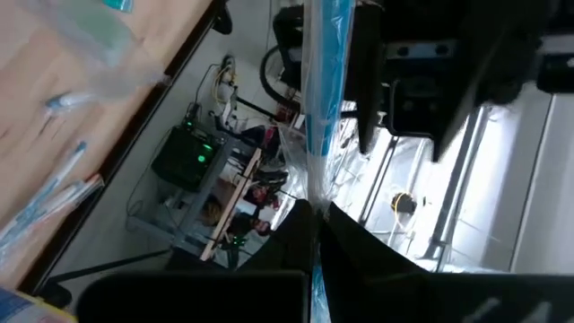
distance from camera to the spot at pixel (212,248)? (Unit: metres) Roughly 2.98 m from the viewpoint.
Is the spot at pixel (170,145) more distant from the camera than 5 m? no
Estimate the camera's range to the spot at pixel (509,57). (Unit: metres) Somewhere near 0.14 m.
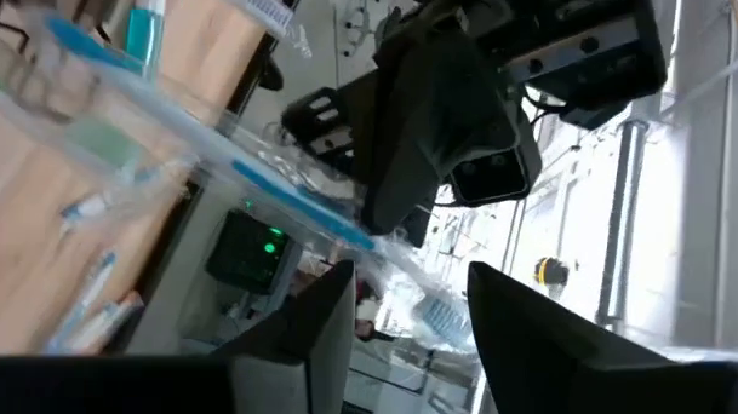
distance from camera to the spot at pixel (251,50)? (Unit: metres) Roughly 0.60 m from the viewpoint.
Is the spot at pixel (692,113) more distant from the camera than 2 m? yes
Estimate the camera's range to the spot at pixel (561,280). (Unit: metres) Somewhere near 3.79 m.
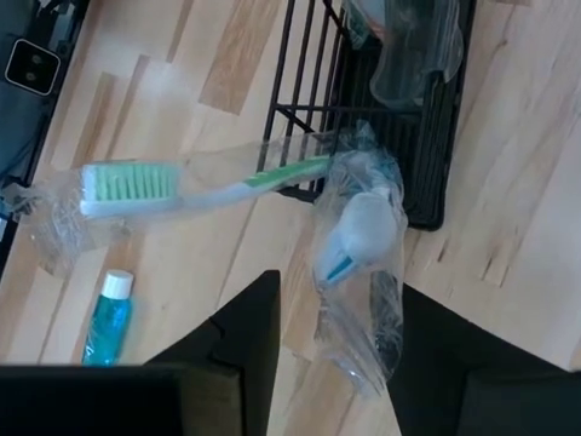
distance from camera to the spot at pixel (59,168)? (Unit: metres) Roughly 0.41 m from the viewpoint.
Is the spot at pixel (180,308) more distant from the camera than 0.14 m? yes
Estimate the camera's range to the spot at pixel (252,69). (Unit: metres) Somewhere near 0.31 m.
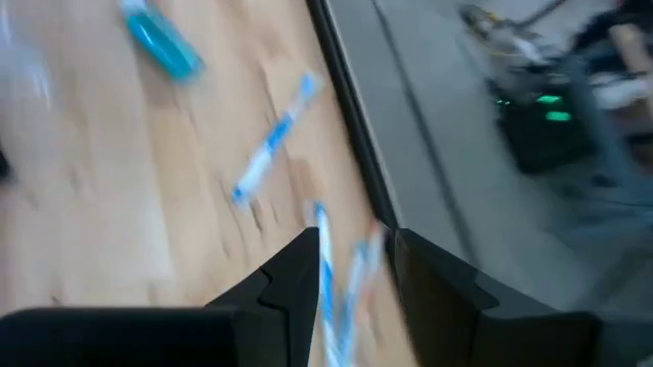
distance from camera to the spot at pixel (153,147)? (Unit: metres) Roughly 0.29 m from the viewpoint.
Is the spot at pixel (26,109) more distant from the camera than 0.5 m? no
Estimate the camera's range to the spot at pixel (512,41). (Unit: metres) Somewhere near 3.13 m.
